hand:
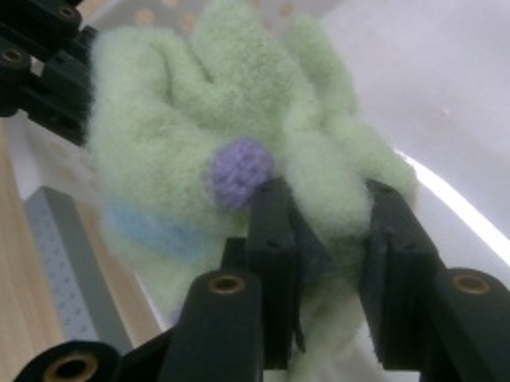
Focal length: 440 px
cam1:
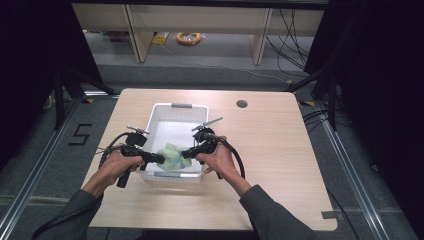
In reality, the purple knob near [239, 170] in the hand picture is 1.6cm wide.
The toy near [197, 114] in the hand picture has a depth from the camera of 10.8cm.
